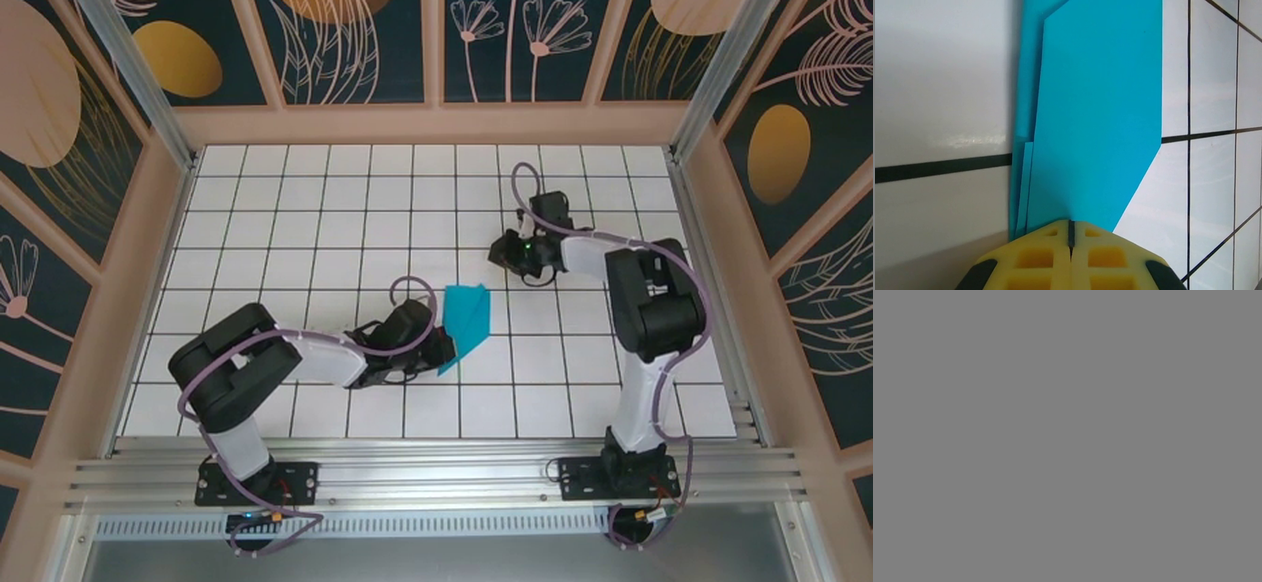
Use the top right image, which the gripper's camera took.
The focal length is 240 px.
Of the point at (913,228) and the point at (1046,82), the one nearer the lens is the point at (913,228).
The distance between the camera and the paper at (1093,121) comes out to 4.0 inches.
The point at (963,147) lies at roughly 2.8 inches from the camera.
